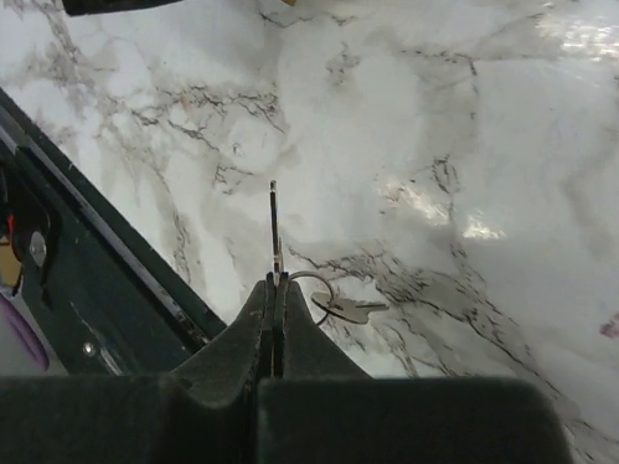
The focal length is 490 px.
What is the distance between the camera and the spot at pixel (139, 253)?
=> That's 313 millimetres.
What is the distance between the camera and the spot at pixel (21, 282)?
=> That's 442 millimetres.
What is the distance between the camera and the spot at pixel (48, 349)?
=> That's 415 millimetres.
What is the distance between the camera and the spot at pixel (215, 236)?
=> That's 254 millimetres.
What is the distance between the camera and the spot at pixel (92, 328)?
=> That's 357 millimetres.
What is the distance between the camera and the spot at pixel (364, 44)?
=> That's 185 millimetres.
